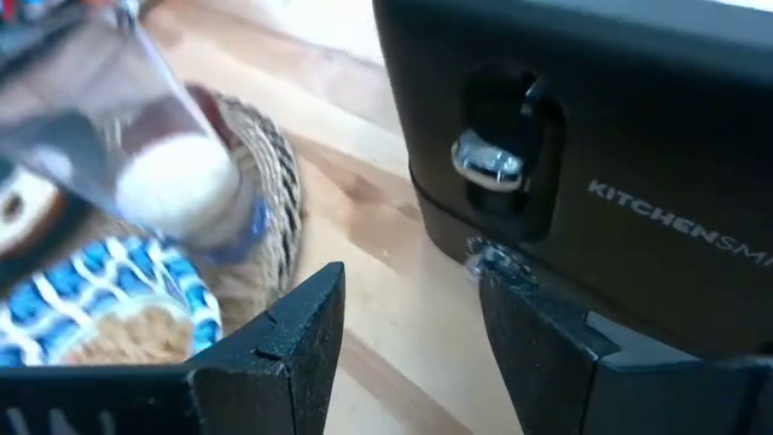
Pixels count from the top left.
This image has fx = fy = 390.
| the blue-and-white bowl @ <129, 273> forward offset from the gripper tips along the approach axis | 124 mm |
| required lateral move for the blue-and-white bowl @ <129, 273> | Left |
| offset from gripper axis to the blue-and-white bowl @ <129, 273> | Left 173 mm / down 67 mm |
